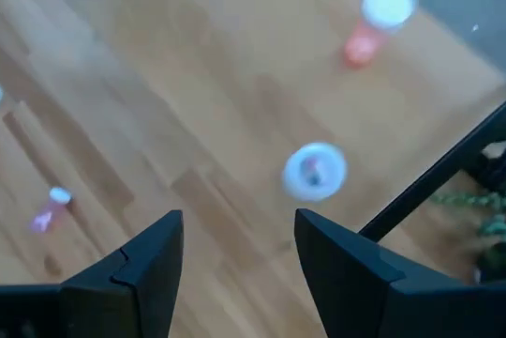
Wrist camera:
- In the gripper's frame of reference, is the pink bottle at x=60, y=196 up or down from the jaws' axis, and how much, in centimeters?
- Down: 12.0 centimetres.
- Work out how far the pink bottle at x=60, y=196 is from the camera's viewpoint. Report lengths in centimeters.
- About 40.3 centimetres.
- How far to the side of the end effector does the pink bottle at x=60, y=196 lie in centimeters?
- Left: 21.8 centimetres.
